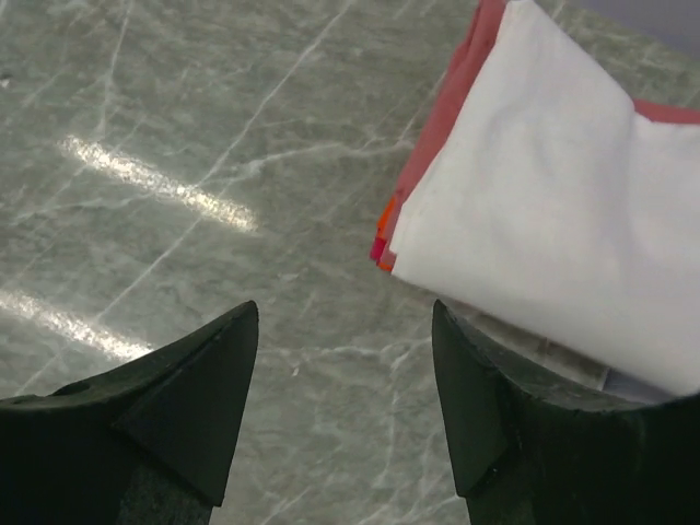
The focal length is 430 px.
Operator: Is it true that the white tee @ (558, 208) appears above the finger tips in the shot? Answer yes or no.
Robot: Yes.
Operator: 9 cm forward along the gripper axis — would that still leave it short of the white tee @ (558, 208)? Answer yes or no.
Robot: Yes.
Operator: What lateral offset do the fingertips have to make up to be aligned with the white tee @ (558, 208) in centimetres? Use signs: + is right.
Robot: 13.3
